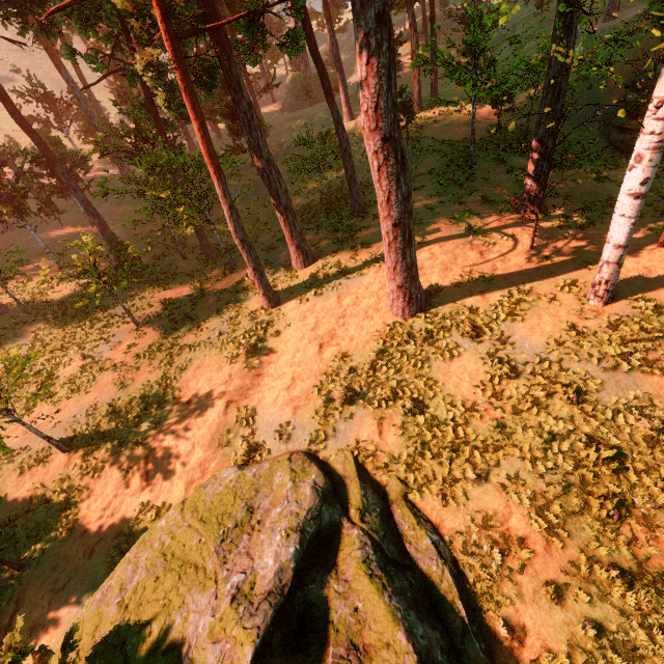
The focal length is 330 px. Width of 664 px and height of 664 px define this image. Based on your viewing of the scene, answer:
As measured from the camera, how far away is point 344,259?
17.0 meters

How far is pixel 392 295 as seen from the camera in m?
12.9

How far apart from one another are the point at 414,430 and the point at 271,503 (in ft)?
14.9

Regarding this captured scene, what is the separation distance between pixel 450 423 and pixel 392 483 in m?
2.47

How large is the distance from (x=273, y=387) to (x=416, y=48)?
104ft

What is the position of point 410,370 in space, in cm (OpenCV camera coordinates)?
(272, 135, 1152)

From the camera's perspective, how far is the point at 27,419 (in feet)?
49.5

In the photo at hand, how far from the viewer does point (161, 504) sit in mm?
10945

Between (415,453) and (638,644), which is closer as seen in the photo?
(638,644)

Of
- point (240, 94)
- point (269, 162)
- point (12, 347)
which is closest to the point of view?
point (240, 94)

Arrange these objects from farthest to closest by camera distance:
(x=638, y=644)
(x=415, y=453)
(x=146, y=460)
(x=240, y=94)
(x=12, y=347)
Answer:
1. (x=12, y=347)
2. (x=240, y=94)
3. (x=146, y=460)
4. (x=415, y=453)
5. (x=638, y=644)

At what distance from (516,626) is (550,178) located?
20.1 metres

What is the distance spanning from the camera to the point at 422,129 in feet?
92.3

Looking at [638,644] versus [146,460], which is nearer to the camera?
[638,644]

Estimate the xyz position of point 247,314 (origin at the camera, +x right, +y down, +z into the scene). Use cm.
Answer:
(-419, -85, 1647)

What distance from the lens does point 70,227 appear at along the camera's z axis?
3331 cm

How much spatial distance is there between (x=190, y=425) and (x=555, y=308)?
1394 cm

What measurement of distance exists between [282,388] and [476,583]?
26.5 ft

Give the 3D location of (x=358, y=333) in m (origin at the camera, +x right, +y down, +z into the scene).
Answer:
(1.07, 0.06, 13.44)

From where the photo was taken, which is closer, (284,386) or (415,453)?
(415,453)

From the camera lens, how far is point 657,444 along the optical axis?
8.26 meters

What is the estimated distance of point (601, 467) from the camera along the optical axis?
819 cm

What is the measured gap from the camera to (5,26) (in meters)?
21.2
